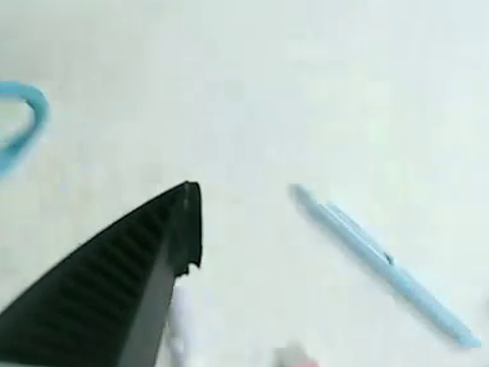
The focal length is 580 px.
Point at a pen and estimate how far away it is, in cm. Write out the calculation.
Location: (384, 263)
Endpoints: (295, 185), (477, 347)
Apparent size = sqrt((477 - 295)^2 + (347 - 185)^2) = 244 px
True size ≈ 13.8 cm
Distance from the camera = focal length * true size / apparent size = 580 * 13.8 / 244 = 32.8 cm
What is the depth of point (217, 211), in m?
0.332
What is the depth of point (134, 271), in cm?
10.3
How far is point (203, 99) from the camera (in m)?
0.348
